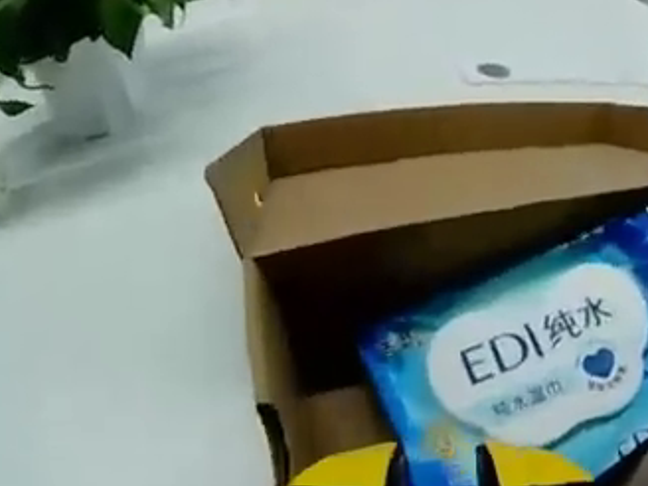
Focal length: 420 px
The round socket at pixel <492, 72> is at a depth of 43.1 cm.
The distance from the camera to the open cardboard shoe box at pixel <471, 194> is 19.4 cm.
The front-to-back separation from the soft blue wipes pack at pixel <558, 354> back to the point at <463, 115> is 14.2 cm.
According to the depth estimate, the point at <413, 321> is 19.0 cm from the camera.
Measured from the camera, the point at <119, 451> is 20.6 cm away.
